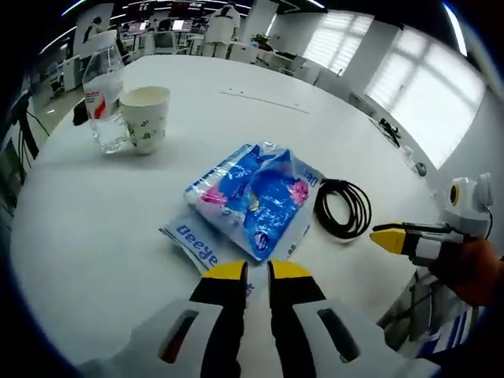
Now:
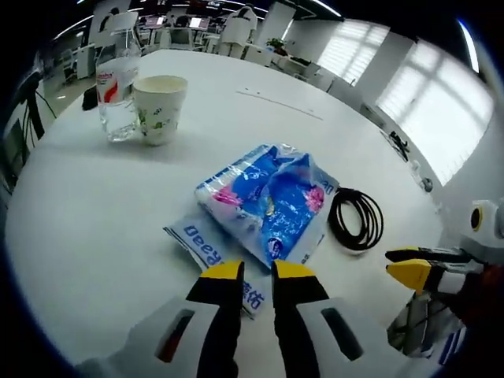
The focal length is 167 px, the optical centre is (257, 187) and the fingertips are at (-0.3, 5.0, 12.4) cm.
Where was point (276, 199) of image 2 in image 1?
[260, 195]
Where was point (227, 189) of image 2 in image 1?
[214, 189]
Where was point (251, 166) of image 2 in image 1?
[235, 166]
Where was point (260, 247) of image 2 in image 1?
[246, 240]
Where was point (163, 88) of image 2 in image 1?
[148, 101]
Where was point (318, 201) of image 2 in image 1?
[302, 194]
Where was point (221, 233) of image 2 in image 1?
[211, 230]
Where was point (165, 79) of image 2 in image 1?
[150, 91]
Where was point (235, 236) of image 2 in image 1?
[223, 232]
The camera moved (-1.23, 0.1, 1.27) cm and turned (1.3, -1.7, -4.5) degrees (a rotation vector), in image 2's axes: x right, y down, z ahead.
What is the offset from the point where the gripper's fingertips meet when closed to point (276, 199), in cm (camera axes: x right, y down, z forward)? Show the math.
Same point in image 1: (260, 195)
Lens distortion: small
Without the rotation = (260, 195) rotated by (-1.3, 1.7, 4.5) degrees = (264, 199)
Parallax in x = 264 - 276 = -12 px
Pixels from centre = 264 - 257 = 7 px
Depth = (focal length * move right - pixels from centre * move ahead) / parallax = (167 * (-1.23) - 7 * 1.27) / (-12) = (-205.41 - 8.89) / (-12) = -214.3 / (-12) = 17.9 cm
Right of the camera = (x - centre x) * depth / focal length = (276 - 257) * 17.9 / 167 = 2.0 cm
Down from the camera = (y - centre y) * depth / focal length = (199 - 187) * 17.9 / 167 = 1.3 cm
Offset = (right, down, depth) - fingertips = (2.0, 1.3, 17.9) - (-0.3, 5.0, 12.4) = (2.3, -3.7, 5.5) cm
Is that point where the fingertips would close? no
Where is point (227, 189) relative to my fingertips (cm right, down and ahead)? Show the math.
Same point in image 1: (214, 189)
Lens distortion: small
Without the rotation = (214, 189) rotated by (-1.3, 1.7, 4.5) degrees = (219, 190)
Parallax in x = 219 - 227 = -8 px, too small to triangulate
Estimated depth: about 16.2 cm
Right of the camera = (x - centre x) * depth / focal length = (227 - 257) * 16.2 / 167 = -2.9 cm
Down from the camera = (y - centre y) * depth / focal length = (189 - 187) * 16.2 / 167 = 0.2 cm
Offset = (right, down, depth) - fingertips = (-2.9, 0.2, 16.2) - (-0.3, 5.0, 12.4) = (-2.6, -4.8, 3.8) cm
Is that point where the fingertips would close? no
